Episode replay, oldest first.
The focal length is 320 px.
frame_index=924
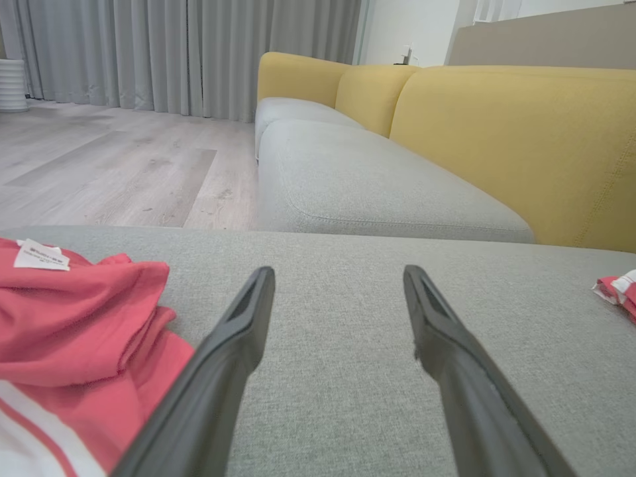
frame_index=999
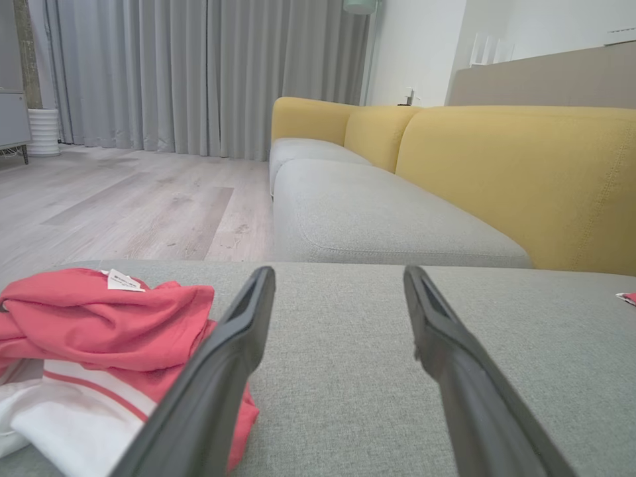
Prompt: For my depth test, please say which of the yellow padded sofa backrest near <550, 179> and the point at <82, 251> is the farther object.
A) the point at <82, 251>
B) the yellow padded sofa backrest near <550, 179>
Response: A

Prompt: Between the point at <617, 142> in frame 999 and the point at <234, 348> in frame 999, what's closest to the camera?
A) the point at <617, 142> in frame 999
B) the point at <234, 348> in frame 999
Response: B

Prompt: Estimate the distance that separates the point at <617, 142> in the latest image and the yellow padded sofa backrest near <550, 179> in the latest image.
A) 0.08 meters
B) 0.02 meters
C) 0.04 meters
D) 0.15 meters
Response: D

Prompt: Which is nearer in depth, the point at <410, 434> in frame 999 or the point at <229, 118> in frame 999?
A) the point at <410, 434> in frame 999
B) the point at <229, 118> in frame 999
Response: A

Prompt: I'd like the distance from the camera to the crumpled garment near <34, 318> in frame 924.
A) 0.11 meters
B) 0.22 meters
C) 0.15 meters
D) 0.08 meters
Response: C

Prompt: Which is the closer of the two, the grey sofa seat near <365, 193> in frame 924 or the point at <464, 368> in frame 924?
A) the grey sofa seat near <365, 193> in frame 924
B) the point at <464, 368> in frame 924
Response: B

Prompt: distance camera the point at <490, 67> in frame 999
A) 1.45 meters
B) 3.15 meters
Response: A

